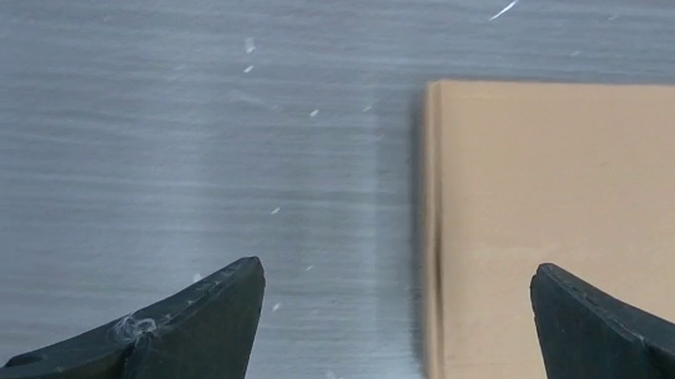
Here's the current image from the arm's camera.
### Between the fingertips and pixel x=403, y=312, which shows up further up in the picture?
the fingertips

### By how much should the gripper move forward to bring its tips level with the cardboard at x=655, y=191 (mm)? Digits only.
110

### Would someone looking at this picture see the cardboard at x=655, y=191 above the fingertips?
yes

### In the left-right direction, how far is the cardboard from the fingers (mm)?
right: 153

